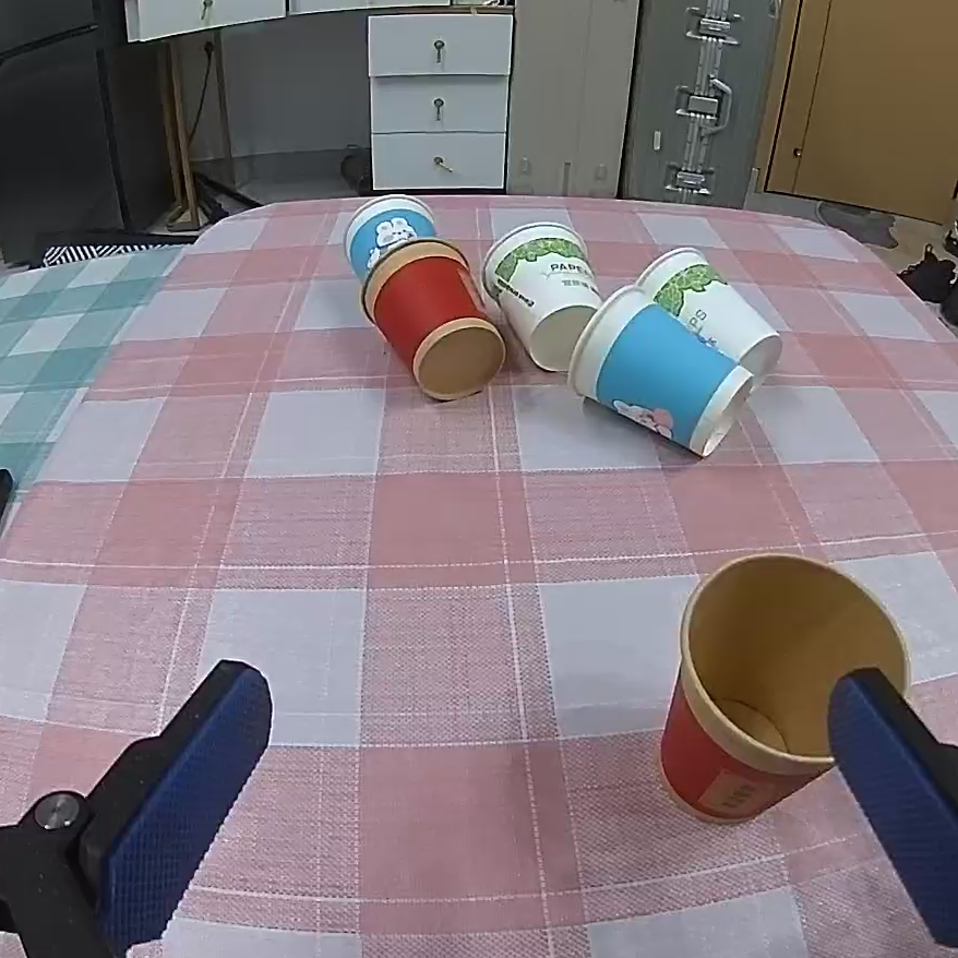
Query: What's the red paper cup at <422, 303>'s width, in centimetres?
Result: 5.7 centimetres or so.
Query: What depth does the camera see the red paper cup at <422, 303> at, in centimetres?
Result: I'd say 36.9 centimetres.
